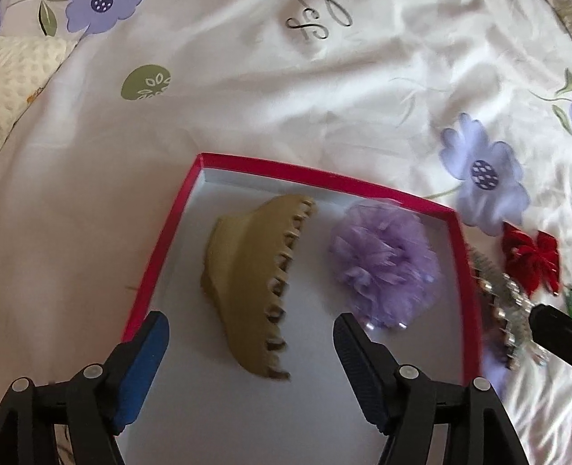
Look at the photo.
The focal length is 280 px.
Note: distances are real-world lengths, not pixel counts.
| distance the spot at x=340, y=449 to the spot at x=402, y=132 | 10.8in |
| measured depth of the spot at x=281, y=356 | 5.7in |
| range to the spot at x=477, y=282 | 7.4in |
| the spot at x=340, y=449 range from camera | 4.7in |
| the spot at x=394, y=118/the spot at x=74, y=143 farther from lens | The spot at x=394, y=118 |
